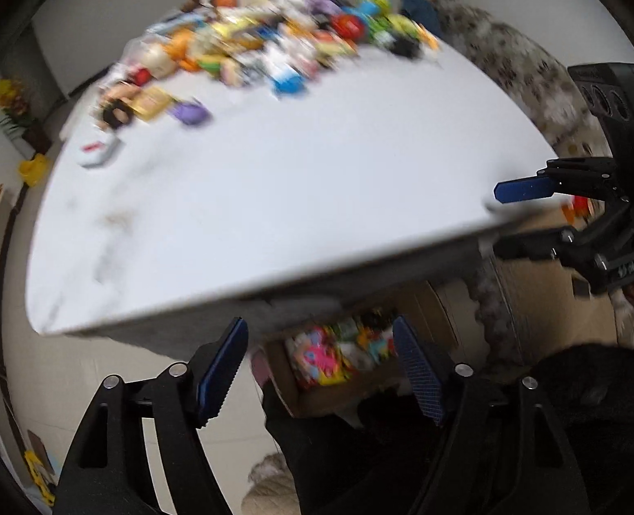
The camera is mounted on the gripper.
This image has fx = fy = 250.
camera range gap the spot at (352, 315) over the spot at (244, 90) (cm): 53.0
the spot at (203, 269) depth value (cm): 16.0
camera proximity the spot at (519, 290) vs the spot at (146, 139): spot at (146, 139)
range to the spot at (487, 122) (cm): 24.5
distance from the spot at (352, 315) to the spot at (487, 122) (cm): 64.7
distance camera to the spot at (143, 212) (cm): 17.5
